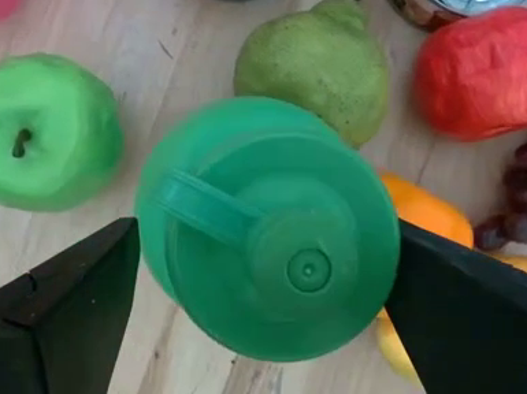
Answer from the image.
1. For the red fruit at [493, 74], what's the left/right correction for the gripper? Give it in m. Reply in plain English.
The off-center distance of the red fruit at [493, 74] from the gripper centerline is 0.124 m to the right.
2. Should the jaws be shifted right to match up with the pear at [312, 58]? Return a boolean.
true
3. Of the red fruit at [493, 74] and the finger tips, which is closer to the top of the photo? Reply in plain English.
The red fruit at [493, 74] is closer to the top edge than the finger tips.
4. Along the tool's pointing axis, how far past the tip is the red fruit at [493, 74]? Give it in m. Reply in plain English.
Ignoring sideways offset, the red fruit at [493, 74] is ahead of the fingertips along the approach axis by 0.114 m.
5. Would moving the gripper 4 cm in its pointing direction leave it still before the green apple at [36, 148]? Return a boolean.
true
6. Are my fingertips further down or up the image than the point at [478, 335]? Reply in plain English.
The fingertips are further up in the image.
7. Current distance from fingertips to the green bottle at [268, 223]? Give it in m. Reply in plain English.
Measured from the fingertips, the green bottle at [268, 223] is 0.031 m away.
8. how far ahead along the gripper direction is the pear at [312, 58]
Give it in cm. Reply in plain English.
Along the tool axis, the pear at [312, 58] sits beyond the tool tip by 10.5 cm.
